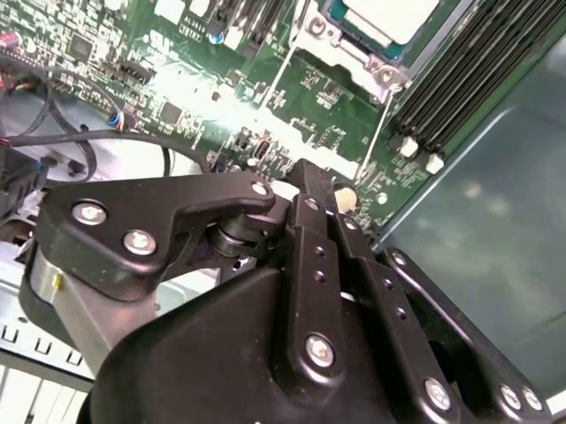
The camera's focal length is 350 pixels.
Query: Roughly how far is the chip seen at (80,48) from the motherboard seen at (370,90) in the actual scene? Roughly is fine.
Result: 17 centimetres
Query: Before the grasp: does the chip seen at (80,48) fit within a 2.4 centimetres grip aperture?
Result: Yes
